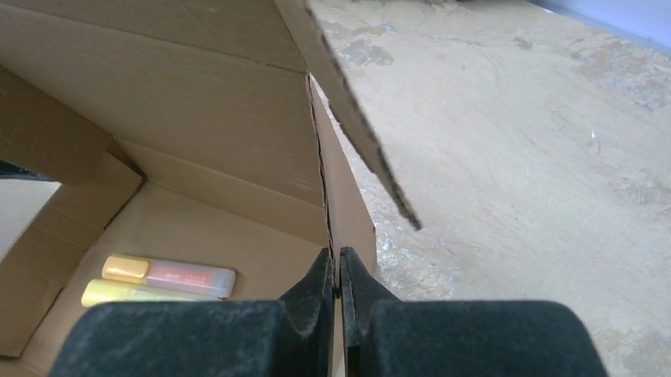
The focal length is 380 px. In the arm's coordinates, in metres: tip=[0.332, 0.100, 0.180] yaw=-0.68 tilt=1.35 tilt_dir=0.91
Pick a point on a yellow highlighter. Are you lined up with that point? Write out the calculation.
Yellow highlighter: pixel (104, 290)
Going straight down, the gripper lands at: (363, 318)
Error right in the image ~ -0.210 m
Error up in the image ~ 0.022 m
Image right, in the arm's axes = (cos(yaw), sin(yaw)) = (cos(-0.68), sin(-0.68)) = (0.778, -0.629)
Image up, in the arm's axes = (-sin(yaw), cos(yaw)) = (0.629, 0.778)
Move = error right * image right + error up * image up = -0.210 * (0.778, -0.629) + 0.022 * (0.629, 0.778) = (-0.150, 0.149) m
Goal = tip + move = (0.332, 0.100) + (-0.150, 0.149) = (0.182, 0.249) m
Distance to move = sqrt((-0.150)**2 + 0.149**2) = 0.211 m
Lined up (within 0.02 m)? 0.211 >= 0.02, so no
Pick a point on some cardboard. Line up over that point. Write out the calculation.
Cardboard: pixel (155, 57)
Going straight down, the gripper lands at: (363, 318)
Error right in the image ~ -0.065 m
Error up in the image ~ 0.060 m
Image right, in the arm's axes = (cos(yaw), sin(yaw)) = (cos(-0.68), sin(-0.68)) = (0.778, -0.629)
Image up, in the arm's axes = (-sin(yaw), cos(yaw)) = (0.629, 0.778)
Move = error right * image right + error up * image up = -0.065 * (0.778, -0.629) + 0.060 * (0.629, 0.778) = (-0.013, 0.088) m
Goal = tip + move = (0.332, 0.100) + (-0.013, 0.088) = (0.319, 0.188) m
Distance to move = sqrt((-0.013)**2 + 0.088**2) = 0.089 m
Lined up already (within 0.02 m)? 0.089 >= 0.02, so no
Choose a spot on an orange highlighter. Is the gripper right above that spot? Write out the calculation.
Orange highlighter: pixel (195, 279)
Going straight down, the gripper lands at: (363, 318)
Error right in the image ~ -0.134 m
Error up in the image ~ 0.031 m
Image right, in the arm's axes = (cos(yaw), sin(yaw)) = (cos(-0.68), sin(-0.68)) = (0.778, -0.629)
Image up, in the arm's axes = (-sin(yaw), cos(yaw)) = (0.629, 0.778)
Move = error right * image right + error up * image up = -0.134 * (0.778, -0.629) + 0.031 * (0.629, 0.778) = (-0.085, 0.108) m
Goal = tip + move = (0.332, 0.100) + (-0.085, 0.108) = (0.247, 0.208) m
Distance to move = sqrt((-0.085)**2 + 0.108**2) = 0.137 m
Lined up (within 0.02 m)? 0.137 >= 0.02, so no
